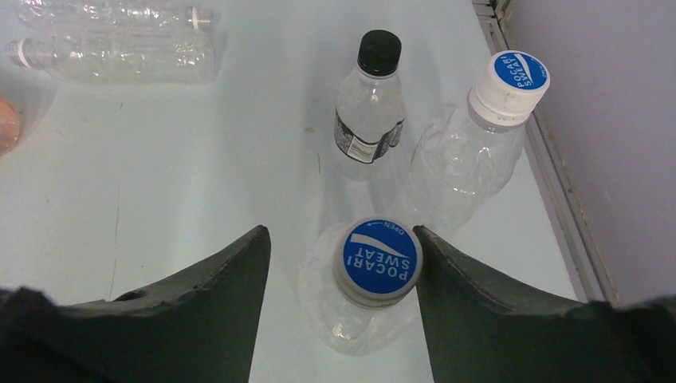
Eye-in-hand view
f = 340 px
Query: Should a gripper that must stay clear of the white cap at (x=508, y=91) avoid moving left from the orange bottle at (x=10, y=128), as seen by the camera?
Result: no
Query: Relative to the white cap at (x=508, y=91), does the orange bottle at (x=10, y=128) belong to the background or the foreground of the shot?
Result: the background
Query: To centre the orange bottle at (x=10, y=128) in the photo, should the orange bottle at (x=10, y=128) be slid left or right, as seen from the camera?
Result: right
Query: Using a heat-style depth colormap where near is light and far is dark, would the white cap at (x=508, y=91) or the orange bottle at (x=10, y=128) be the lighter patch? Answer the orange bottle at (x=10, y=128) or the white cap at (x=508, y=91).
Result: the white cap
